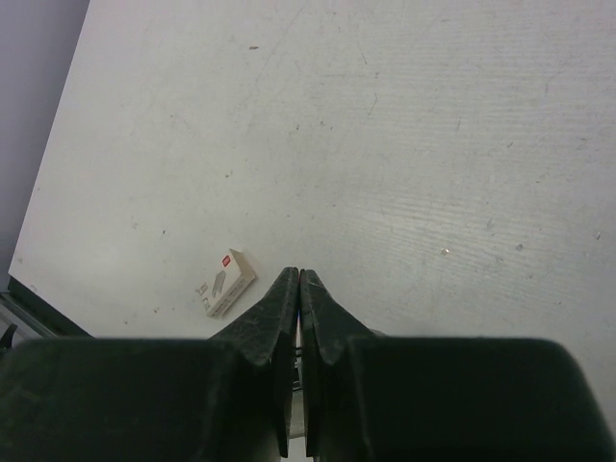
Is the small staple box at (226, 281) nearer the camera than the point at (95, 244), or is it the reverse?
It looks like the small staple box at (226, 281) is nearer.

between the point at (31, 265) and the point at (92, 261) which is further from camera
I'd go with the point at (31, 265).

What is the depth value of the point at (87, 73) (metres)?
The depth is 0.558 m.

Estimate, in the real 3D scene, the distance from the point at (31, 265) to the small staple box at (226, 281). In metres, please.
They're about 0.408 m apart.

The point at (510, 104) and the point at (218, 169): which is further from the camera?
The point at (218, 169) is deeper.

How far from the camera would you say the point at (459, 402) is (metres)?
That's 0.030 m.

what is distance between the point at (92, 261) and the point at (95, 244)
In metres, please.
The distance is about 0.020 m.

